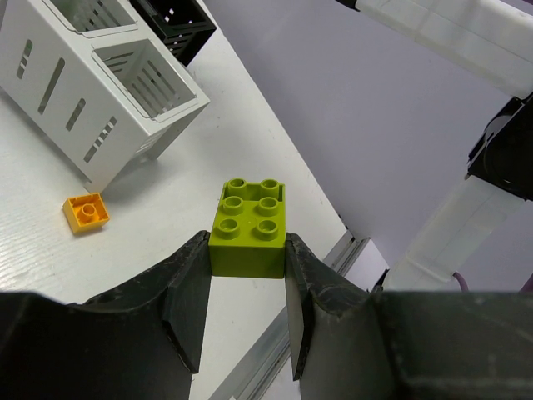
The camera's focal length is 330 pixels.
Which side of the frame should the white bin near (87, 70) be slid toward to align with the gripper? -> right
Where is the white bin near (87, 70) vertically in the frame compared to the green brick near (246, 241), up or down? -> up
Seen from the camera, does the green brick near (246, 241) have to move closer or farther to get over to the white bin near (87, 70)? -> farther
